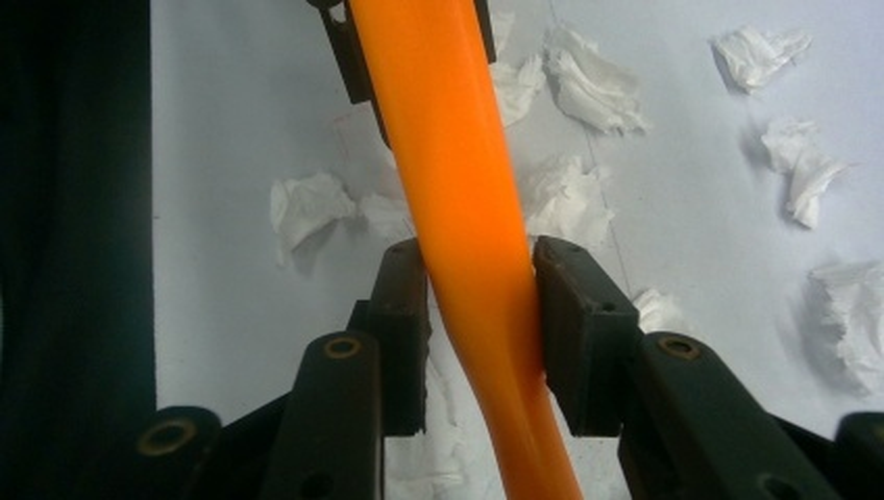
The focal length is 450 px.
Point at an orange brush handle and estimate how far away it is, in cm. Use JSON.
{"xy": [418, 34], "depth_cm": 8.1}
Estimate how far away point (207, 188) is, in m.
0.199
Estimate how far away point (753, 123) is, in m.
0.216
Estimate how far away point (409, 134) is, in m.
0.086
